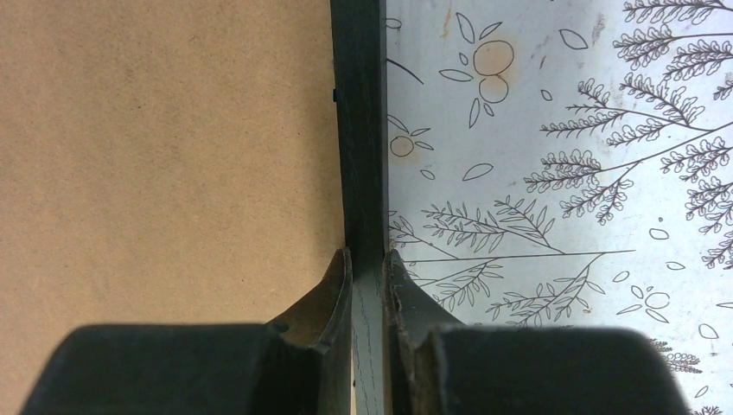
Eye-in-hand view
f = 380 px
Is the surface at (450,283) out past 20 cm from the camera?
no
Could you check which is nearer to the camera, the surface at (158,235) or the surface at (659,260)?
the surface at (659,260)
The surface at (126,23) is how far from the camera? Round it.
13 cm
